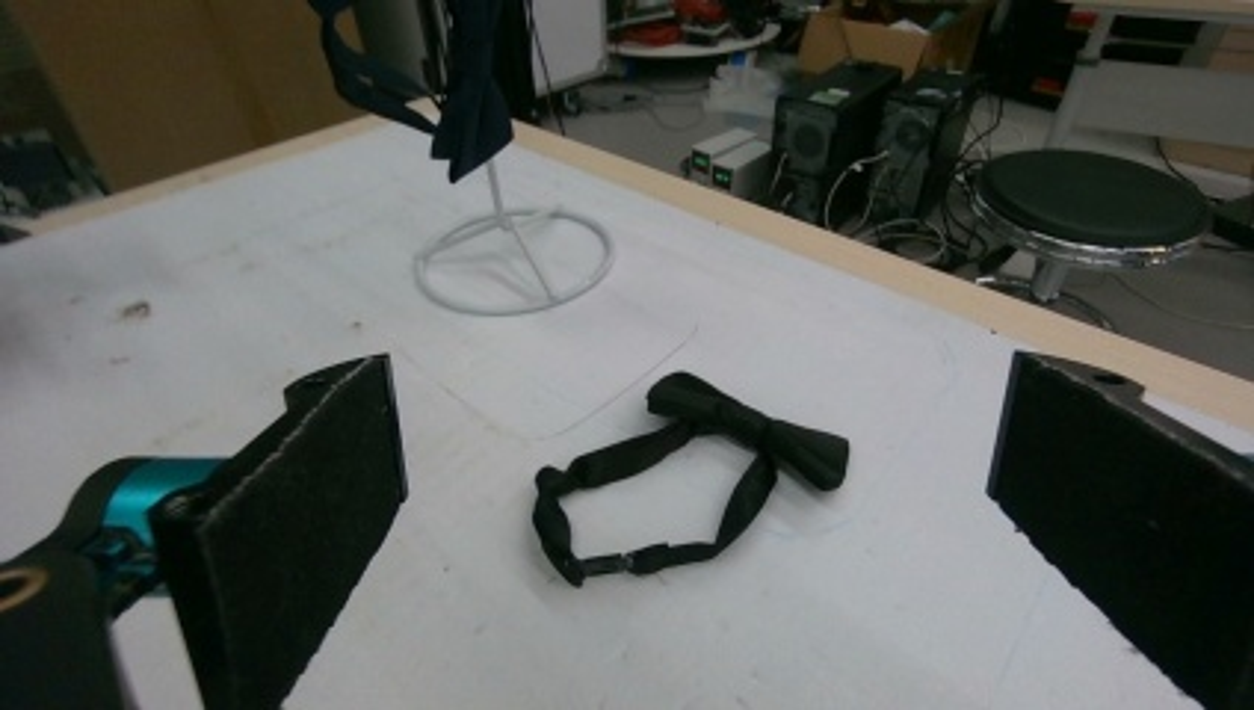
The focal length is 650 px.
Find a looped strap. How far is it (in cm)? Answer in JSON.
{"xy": [811, 451], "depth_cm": 28.7}
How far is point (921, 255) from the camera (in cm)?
159.5
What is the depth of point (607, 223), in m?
0.488
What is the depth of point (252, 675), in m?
0.057
